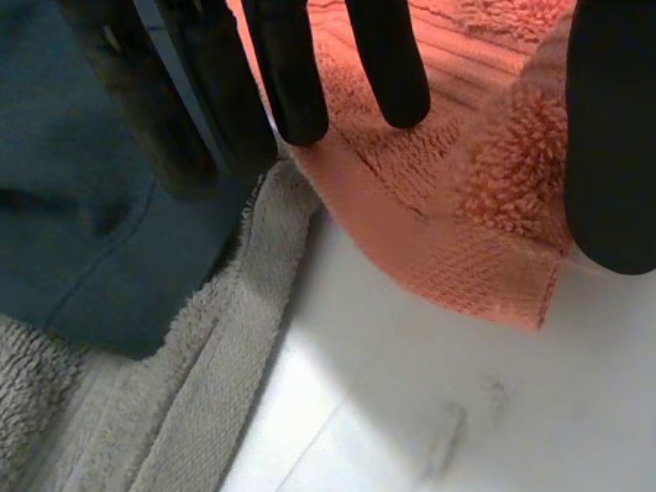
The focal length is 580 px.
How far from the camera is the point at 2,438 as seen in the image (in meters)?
0.178

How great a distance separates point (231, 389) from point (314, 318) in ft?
0.093

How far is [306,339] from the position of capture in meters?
0.151

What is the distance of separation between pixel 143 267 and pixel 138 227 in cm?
1.3

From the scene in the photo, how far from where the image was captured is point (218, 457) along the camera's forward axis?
0.490 ft

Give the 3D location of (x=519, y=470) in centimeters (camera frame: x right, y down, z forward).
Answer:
(3.5, 4.1, 10.4)

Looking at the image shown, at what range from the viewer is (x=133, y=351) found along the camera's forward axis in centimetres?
17.8

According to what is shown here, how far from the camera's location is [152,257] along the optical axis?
0.588ft

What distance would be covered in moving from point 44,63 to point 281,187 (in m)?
0.082

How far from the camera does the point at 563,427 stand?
102 millimetres

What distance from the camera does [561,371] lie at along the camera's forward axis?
10.6 cm

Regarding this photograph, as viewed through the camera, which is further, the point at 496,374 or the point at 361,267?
the point at 361,267

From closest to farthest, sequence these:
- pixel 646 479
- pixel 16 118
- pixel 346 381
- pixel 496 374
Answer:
pixel 646 479 < pixel 496 374 < pixel 346 381 < pixel 16 118

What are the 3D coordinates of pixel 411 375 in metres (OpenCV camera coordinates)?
(0.019, 0.029, 0.127)

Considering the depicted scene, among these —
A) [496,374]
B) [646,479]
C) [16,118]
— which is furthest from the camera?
[16,118]

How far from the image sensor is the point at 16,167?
17.9cm

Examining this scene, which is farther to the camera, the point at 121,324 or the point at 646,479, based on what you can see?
the point at 121,324

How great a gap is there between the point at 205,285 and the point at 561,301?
0.107 m

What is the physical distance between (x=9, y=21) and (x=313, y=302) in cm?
12.6

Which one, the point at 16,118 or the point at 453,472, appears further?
the point at 16,118

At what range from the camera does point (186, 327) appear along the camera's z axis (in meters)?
0.171

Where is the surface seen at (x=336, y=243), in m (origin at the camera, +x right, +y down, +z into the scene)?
(0.003, -0.001, 0.161)

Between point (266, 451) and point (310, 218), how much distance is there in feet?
0.216
